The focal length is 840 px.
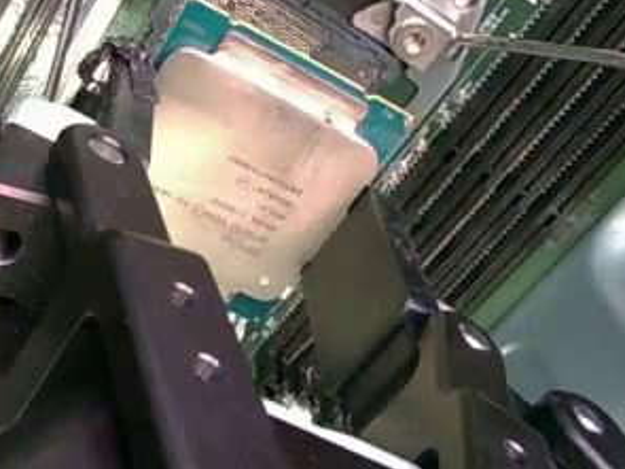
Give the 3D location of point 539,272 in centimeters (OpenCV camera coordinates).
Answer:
(5.6, 0.9, 22.1)

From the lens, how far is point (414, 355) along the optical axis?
128 millimetres

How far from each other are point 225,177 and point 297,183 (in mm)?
13

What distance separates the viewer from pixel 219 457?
0.070 metres

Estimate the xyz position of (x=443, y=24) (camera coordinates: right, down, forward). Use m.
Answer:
(0.027, -0.045, 0.184)

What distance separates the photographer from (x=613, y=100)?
0.196 meters

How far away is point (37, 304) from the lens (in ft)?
0.358

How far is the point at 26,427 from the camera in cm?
7.2

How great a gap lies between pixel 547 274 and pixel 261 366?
7.6 centimetres

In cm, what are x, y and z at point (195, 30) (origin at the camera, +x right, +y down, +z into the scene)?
(-2.0, -3.5, 14.1)

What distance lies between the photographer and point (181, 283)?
0.090m

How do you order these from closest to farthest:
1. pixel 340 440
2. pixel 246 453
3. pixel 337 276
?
1. pixel 246 453
2. pixel 340 440
3. pixel 337 276

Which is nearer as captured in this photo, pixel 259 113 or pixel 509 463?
pixel 509 463

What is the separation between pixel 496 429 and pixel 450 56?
0.105 meters

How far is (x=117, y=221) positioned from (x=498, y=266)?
138mm

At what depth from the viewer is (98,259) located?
90mm

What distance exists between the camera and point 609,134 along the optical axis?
0.200 meters

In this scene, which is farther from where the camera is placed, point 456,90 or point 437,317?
point 456,90

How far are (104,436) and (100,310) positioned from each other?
16 millimetres

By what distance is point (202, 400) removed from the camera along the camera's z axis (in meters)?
0.075

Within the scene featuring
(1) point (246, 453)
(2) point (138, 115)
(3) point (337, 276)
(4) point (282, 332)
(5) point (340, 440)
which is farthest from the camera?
(4) point (282, 332)

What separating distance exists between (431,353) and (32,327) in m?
0.056

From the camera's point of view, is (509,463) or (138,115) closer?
(509,463)
